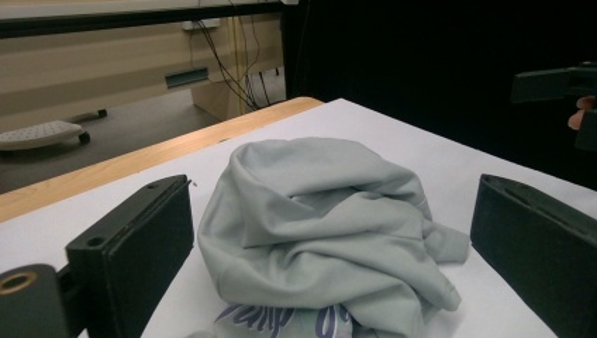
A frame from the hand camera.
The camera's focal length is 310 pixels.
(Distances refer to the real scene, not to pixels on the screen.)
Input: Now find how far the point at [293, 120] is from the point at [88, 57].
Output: I get 3 feet.
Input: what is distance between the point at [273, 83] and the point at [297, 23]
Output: approx 3 feet
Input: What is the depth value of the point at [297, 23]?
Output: Close to 4 feet.
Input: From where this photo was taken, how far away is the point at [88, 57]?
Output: Looks like 4 feet.
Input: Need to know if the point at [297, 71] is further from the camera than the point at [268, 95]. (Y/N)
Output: N
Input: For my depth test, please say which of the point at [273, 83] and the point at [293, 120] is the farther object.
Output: The farther one is the point at [273, 83].
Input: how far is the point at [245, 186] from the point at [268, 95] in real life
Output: ~6 feet
